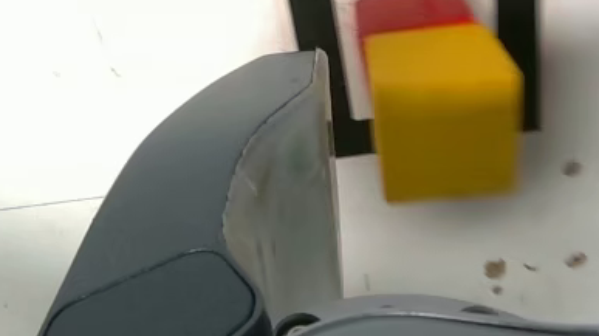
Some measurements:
Estimate the yellow cube @ [446, 82]'s real width, not how big it looks in the image. A rough figure will do.
approximately 41 millimeters
Camera distance of the yellow cube @ [446, 82]? A rough figure will do.
approximately 165 millimeters
